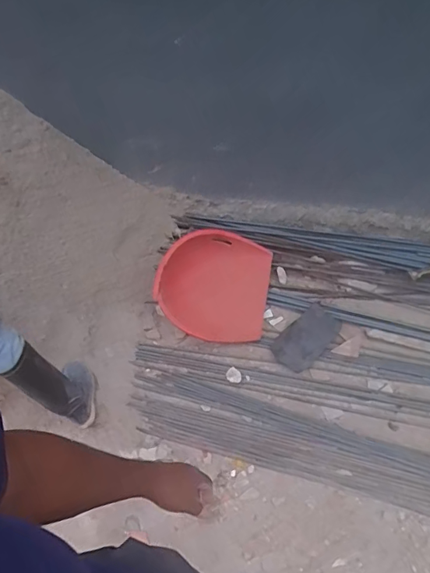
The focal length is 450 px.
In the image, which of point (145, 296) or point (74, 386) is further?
point (145, 296)

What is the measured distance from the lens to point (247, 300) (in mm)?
1815

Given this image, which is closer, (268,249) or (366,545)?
(366,545)

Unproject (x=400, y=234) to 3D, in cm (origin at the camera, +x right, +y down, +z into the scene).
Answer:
(77.1, -21.4, 188.2)

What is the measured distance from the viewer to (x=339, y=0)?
142.6 centimetres

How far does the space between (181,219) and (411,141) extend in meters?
0.969

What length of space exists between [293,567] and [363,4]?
1743 millimetres

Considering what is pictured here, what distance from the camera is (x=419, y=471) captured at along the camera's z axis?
141.6 centimetres

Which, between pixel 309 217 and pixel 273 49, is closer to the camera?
pixel 273 49

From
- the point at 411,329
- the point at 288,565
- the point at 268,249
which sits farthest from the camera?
the point at 268,249

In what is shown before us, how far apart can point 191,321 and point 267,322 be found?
11.93 inches

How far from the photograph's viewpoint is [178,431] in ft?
5.152

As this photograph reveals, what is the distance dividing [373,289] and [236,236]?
1.958 feet

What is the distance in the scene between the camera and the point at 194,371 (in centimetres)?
170.8

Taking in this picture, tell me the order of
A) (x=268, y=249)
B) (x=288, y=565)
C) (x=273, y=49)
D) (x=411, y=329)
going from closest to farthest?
(x=288, y=565)
(x=273, y=49)
(x=411, y=329)
(x=268, y=249)

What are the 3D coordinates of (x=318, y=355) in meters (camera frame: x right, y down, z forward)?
(0.379, 0.253, 1.661)

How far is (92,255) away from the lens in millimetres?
1839

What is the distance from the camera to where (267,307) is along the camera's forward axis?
1.818m

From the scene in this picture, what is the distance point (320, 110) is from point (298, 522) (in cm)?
142.4

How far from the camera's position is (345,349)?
1674 millimetres

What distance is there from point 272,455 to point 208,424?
23.8 cm

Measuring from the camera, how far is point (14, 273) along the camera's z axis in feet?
5.613

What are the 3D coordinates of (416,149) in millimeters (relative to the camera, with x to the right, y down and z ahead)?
(769, -523, 1726)
